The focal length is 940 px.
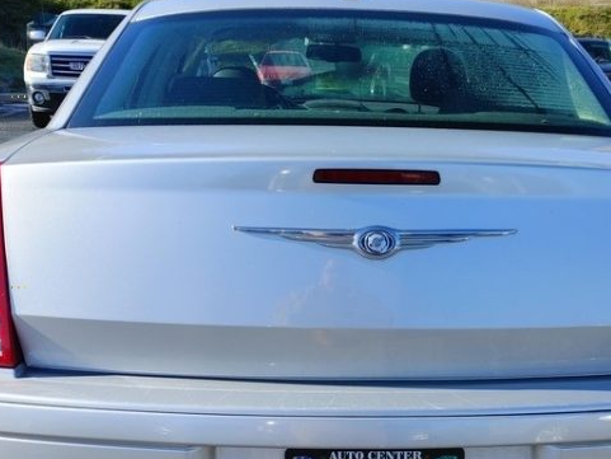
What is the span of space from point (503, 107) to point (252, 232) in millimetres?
1101

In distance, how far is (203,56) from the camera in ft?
9.55

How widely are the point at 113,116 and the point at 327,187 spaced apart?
2.87 feet

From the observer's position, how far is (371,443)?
6.00ft

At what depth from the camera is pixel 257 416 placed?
1.83m

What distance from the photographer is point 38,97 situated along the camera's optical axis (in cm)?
1319

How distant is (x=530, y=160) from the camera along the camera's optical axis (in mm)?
2051

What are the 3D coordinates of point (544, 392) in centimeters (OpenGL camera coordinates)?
(49, -33, -190)

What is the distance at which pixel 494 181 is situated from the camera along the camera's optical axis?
1.96m

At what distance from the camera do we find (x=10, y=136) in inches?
520

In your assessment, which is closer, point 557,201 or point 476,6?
point 557,201

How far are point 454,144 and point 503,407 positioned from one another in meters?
0.65

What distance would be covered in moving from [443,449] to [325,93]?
4.06ft

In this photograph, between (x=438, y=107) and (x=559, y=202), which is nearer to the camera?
(x=559, y=202)

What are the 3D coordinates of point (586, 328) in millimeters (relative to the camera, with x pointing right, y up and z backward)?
(584, -205, -1919)

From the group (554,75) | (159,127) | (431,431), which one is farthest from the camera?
(554,75)

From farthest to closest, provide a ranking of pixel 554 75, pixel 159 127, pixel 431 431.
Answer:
pixel 554 75 → pixel 159 127 → pixel 431 431

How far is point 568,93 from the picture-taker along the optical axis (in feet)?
9.30

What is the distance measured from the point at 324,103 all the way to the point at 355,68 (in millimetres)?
275

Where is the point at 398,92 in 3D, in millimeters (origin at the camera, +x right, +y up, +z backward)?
(273, 399, -2781)

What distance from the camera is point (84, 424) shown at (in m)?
1.86

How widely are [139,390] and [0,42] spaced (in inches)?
1410

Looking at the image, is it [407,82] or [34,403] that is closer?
[34,403]
